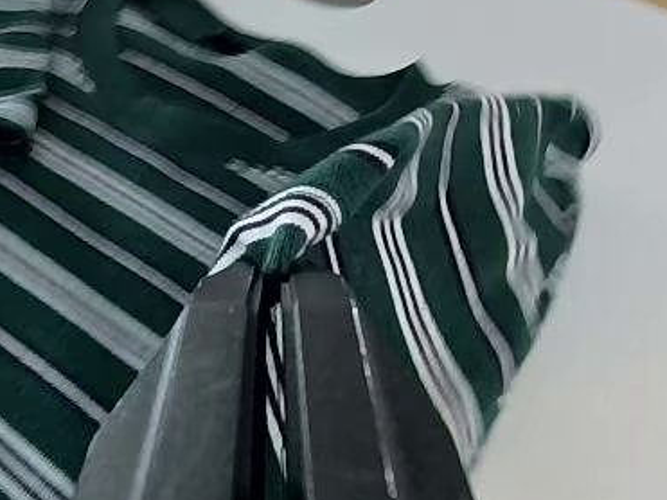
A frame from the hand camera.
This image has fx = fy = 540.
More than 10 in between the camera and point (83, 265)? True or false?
False.
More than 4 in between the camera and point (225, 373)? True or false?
False.
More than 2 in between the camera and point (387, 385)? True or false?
True.
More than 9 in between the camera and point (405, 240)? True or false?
False.
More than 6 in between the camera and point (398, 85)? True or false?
True.
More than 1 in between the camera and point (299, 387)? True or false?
True.
